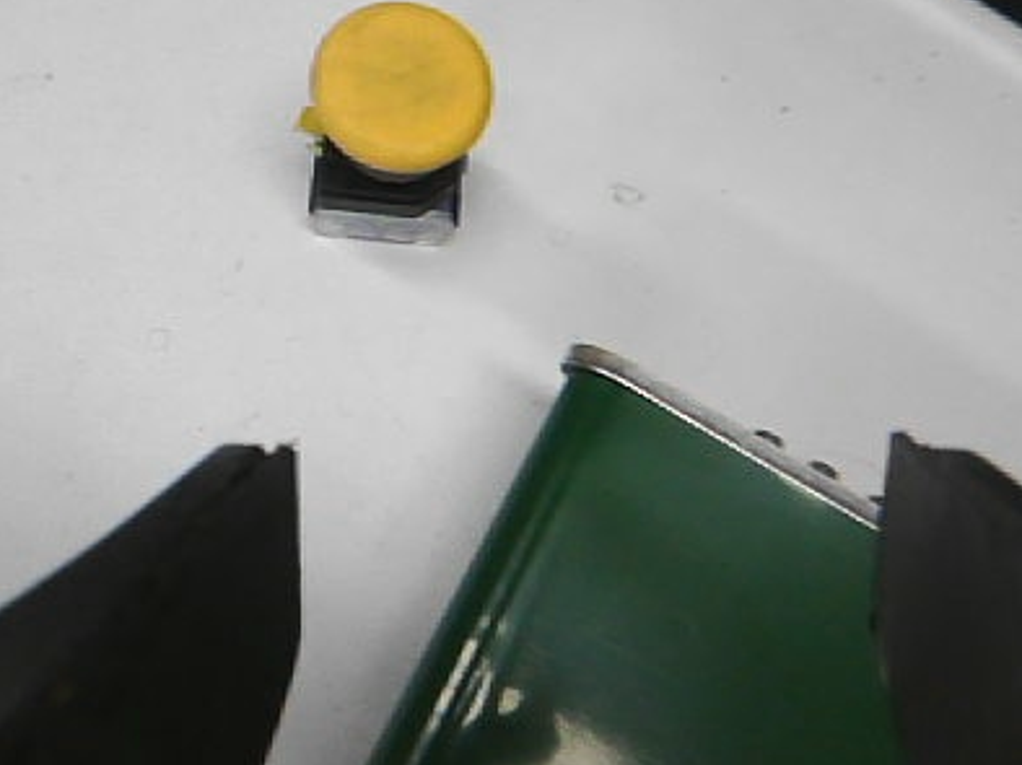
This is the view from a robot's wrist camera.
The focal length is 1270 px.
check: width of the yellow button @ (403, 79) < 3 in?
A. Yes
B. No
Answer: A. Yes
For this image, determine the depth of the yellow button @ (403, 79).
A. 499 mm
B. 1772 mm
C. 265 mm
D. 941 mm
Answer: C. 265 mm
